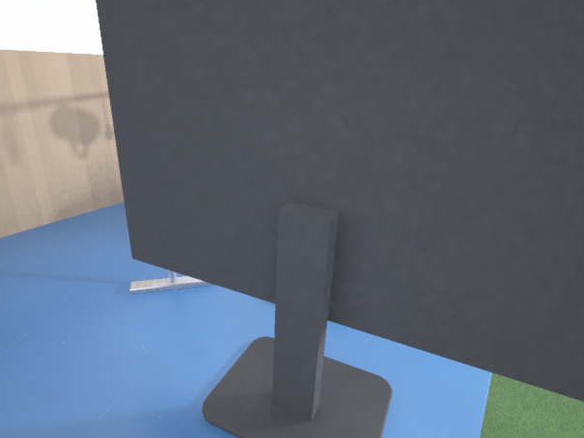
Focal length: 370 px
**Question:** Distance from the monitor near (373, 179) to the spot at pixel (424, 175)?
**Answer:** 45 millimeters

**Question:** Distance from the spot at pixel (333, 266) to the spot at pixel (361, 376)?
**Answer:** 222 millimeters

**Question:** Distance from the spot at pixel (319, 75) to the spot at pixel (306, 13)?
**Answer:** 52 millimeters

